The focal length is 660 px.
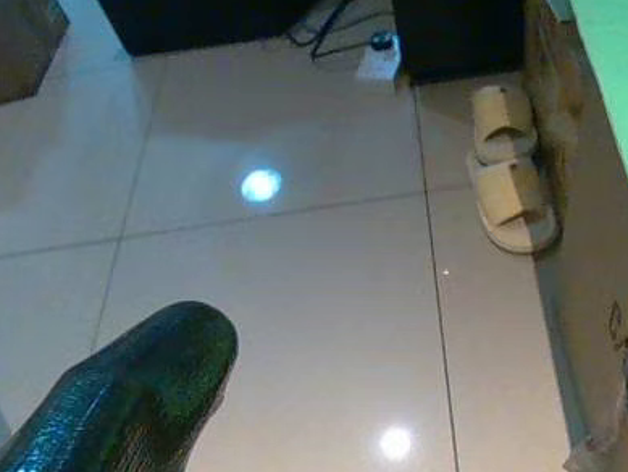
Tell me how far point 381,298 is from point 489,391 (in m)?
0.210

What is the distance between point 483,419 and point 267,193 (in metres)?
0.535

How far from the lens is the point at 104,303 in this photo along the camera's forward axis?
1070 millimetres

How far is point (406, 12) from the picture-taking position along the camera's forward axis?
1.070m

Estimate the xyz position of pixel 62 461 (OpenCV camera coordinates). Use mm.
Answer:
(-24, 22, 63)

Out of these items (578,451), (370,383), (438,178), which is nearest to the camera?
(578,451)

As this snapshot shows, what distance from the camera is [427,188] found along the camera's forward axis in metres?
1.049

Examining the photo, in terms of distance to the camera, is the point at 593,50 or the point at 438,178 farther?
the point at 438,178

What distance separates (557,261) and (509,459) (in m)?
0.295

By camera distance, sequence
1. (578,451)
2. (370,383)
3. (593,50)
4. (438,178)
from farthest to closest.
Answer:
(438,178)
(370,383)
(578,451)
(593,50)

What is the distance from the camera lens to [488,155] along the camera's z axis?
0.980 metres

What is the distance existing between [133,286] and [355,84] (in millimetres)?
545

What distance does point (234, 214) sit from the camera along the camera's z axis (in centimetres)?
112.0

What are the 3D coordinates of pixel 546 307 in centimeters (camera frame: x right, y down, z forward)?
(31.6, 9.8, 86.5)

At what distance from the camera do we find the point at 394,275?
0.960 m

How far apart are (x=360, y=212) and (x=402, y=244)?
9.9 cm

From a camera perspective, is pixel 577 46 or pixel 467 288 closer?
pixel 577 46

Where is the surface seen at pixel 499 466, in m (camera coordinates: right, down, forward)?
(0.225, 0.278, 0.758)

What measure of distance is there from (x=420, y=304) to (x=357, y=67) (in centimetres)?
55.5

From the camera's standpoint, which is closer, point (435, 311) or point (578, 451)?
point (578, 451)

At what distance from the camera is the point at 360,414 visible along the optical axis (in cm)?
84.4

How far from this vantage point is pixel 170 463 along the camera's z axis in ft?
0.262

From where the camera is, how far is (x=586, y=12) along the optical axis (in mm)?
361
